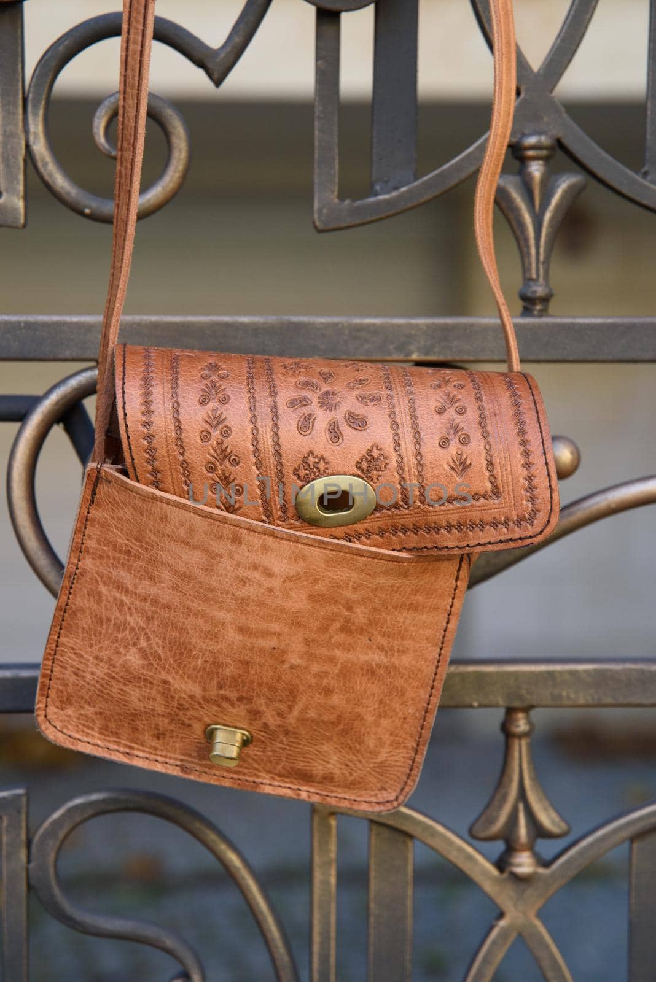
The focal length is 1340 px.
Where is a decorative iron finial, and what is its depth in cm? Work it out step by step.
Pixel: (536, 214)
Edge pixels: (534, 314), (536, 134)
Size in the image = sqrt((536 - 534)**2 + (314 - 134)**2) = 180 px
Real size ~ 9.5 cm
Distance = focal length * real size / size in the image = 1340 * 9.5 / 180 = 70.7 cm
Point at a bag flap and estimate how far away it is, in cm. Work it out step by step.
Pixel: (344, 428)
Edge pixels: (120, 409), (556, 479)
Size in the image = sqrt((556 - 120)**2 + (479 - 409)**2) = 442 px
Real size ~ 20.0 cm
Distance = focal length * real size / size in the image = 1340 * 20.0 / 442 = 60.6 cm
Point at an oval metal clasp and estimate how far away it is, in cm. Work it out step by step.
Pixel: (336, 501)
Edge pixels: (296, 505), (375, 496)
Size in the image = sqrt((375 - 296)**2 + (505 - 496)**2) = 80 px
Real size ~ 3.6 cm
Distance = focal length * real size / size in the image = 1340 * 3.6 / 80 = 60.3 cm
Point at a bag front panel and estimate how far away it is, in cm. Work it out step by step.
Pixel: (247, 649)
Edge pixels: (58, 605), (438, 693)
Size in the image = sqrt((438 - 58)**2 + (693 - 605)**2) = 390 px
Real size ~ 18.0 cm
Distance = focal length * real size / size in the image = 1340 * 18.0 / 390 = 61.8 cm
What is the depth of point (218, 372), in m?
0.60
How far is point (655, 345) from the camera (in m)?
0.71
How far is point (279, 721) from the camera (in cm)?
62.5
